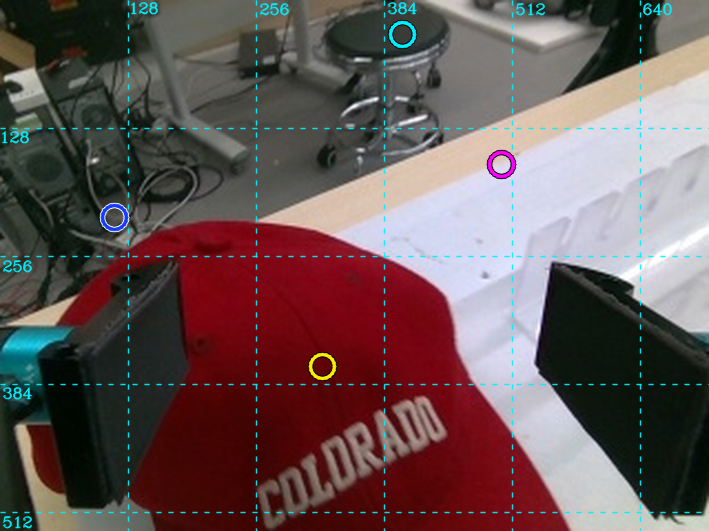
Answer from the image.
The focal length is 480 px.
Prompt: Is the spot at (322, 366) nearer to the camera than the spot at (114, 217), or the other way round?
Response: spot at (322, 366)

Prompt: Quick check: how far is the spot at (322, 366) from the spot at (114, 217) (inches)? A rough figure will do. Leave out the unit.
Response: 55

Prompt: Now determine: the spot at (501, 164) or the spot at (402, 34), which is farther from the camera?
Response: spot at (402, 34)

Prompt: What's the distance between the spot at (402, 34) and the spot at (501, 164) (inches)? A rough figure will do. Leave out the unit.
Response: 37

